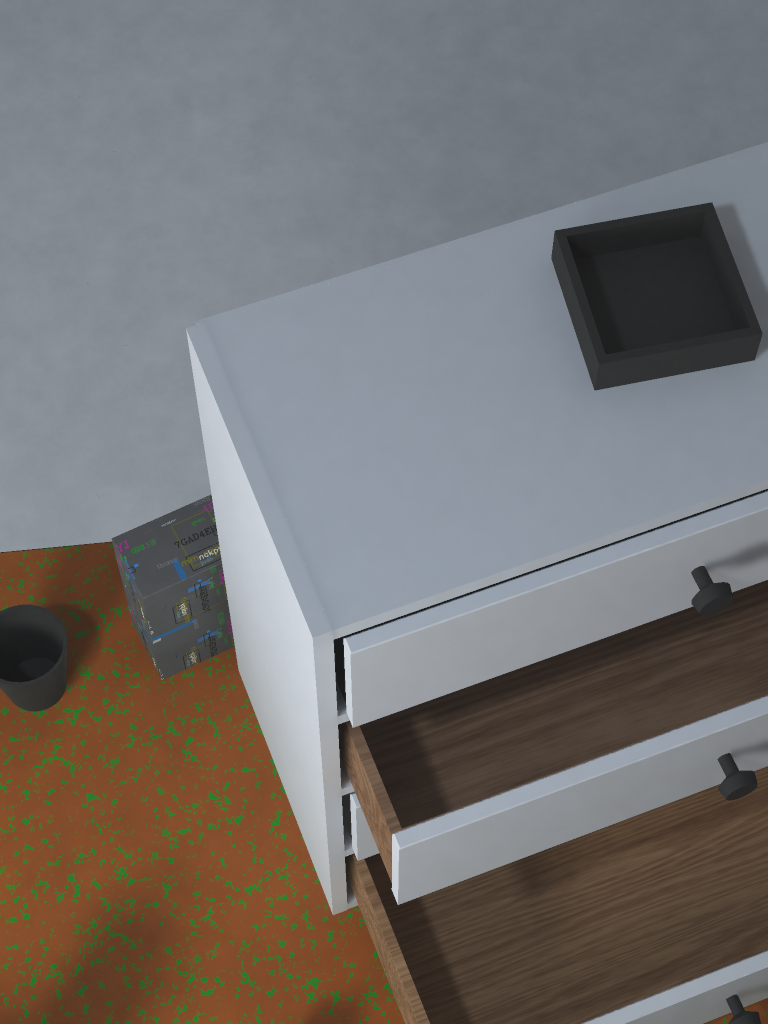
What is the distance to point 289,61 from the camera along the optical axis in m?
3.202

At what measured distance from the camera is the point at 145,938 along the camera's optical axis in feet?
5.397

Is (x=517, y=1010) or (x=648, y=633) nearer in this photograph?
(x=648, y=633)

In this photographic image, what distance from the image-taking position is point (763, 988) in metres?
1.566

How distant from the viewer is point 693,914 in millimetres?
1638

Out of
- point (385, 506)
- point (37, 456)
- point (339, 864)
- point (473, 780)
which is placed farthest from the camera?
point (37, 456)

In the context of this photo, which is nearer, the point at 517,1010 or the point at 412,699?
the point at 412,699

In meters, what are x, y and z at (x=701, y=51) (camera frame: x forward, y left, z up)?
(3.213, -0.520, 0.754)

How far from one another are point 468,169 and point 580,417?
6.196ft

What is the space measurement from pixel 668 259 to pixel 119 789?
2.314ft

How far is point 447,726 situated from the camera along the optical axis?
1.439 metres

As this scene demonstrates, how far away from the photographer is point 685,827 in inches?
65.98

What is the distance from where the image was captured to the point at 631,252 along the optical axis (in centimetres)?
132.6

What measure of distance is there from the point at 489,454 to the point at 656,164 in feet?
6.394

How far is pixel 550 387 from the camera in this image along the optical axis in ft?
4.188

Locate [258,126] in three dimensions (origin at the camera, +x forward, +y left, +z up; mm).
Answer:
(3135, 200, 616)

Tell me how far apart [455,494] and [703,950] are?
58.0 centimetres

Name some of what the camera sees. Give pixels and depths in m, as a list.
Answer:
- cup [32, 657]: 1.767 m
